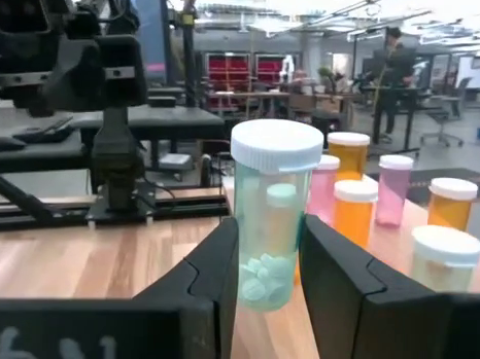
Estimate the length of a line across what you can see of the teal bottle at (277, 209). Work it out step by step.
Physical span ≈ 6.4 cm
Endpoints: (277, 119), (277, 309)
Span in the image = 309 - 119 = 190 px
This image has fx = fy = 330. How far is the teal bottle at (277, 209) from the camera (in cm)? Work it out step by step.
Distance from the camera = focal length × physical span / span in the image = 330 × 6.4 / 190 = 11.1 cm
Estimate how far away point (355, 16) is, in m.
4.918
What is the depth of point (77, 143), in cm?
105.5
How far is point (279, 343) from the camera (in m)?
0.361
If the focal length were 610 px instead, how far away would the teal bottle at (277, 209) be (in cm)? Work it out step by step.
Distance from the camera = focal length × physical span / span in the image = 610 × 6.4 / 190 = 20.5 cm
